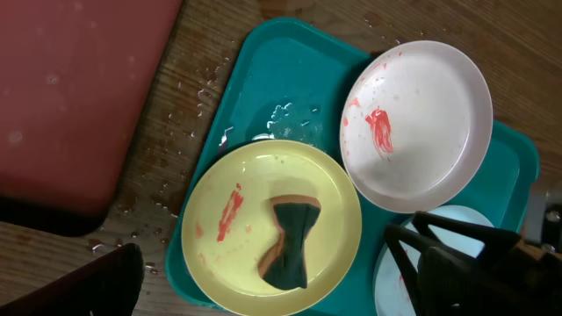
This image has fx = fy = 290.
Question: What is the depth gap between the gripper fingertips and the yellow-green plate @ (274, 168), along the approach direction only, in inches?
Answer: I'd say 7.7 inches.

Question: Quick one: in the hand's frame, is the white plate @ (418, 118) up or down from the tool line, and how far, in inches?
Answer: Move the gripper 1.2 inches down.

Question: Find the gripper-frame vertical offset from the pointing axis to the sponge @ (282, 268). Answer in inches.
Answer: It's 6.0 inches down.

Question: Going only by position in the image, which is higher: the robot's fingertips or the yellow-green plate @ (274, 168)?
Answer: In the image, the yellow-green plate @ (274, 168) appears higher than the robot's fingertips.

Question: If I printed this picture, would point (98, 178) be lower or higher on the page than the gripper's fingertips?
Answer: Point (98, 178) is higher in the picture.

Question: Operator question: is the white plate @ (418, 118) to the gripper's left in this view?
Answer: no

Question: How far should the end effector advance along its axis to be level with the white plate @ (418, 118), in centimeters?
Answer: 24.5 centimeters ahead.

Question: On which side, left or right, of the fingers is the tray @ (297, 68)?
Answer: Right, judging by the image.

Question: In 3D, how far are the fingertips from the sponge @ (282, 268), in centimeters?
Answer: Estimated at 20.6 centimeters.

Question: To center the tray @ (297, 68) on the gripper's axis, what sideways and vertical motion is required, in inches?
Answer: Move the gripper 0.6 inches right and 1.0 inches up.

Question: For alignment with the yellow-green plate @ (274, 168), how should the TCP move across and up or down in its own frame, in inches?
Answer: Move 0.3 inches left and 2.7 inches down.

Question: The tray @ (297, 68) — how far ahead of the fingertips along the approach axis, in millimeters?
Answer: Around 239 millimeters forward.

